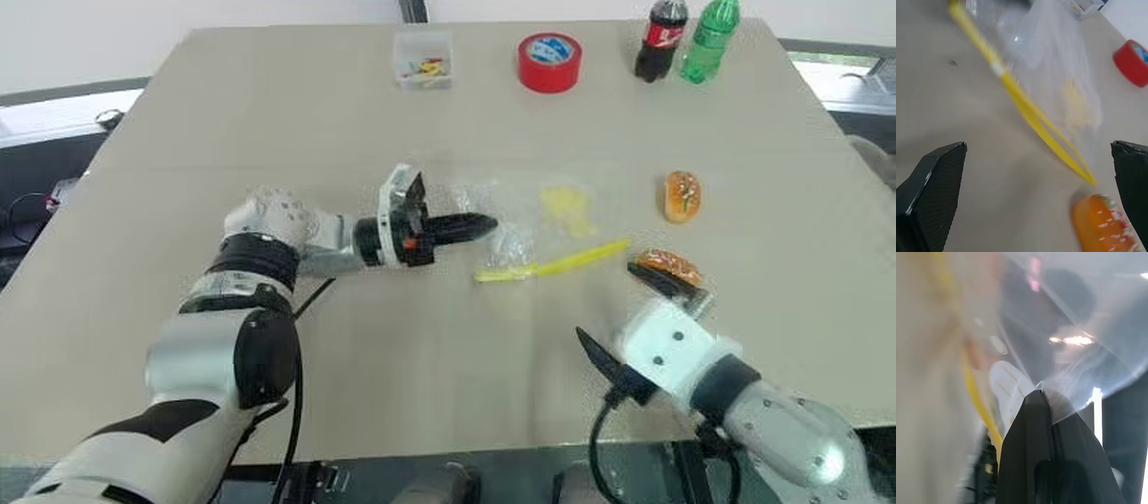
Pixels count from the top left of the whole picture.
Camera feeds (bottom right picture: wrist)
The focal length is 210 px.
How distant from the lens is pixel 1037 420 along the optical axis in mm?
70

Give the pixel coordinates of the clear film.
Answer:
(1090, 331)

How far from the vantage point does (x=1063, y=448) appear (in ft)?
0.201

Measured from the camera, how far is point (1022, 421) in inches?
2.85

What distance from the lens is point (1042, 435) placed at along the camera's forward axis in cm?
6.5

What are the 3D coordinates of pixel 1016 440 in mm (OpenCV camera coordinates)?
(-2, 20, 67)

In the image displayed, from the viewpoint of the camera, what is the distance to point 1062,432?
66 millimetres

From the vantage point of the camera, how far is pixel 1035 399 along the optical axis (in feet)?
0.270

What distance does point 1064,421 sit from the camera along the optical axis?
0.070 meters

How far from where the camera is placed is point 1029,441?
0.208 ft

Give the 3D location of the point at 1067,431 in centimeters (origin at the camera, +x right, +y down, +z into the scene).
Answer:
(1.5, 1.7, 6.6)
